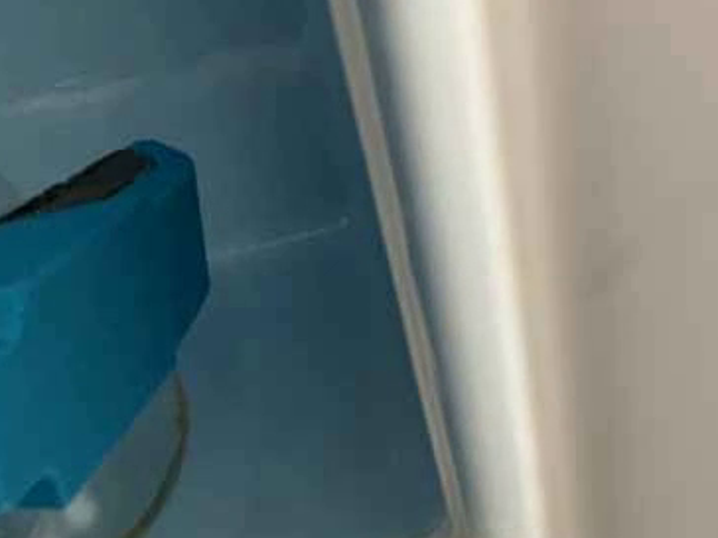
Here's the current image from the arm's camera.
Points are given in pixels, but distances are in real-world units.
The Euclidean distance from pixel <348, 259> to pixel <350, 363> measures 4.5 cm.
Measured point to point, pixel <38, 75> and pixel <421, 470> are 14.7 cm apart.
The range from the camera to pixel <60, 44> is 23.1 cm.
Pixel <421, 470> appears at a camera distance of 17.9 cm.
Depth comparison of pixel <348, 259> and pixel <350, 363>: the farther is pixel <348, 259>.
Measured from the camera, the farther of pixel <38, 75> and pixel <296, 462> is pixel <38, 75>.
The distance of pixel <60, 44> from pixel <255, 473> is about 12.4 cm.
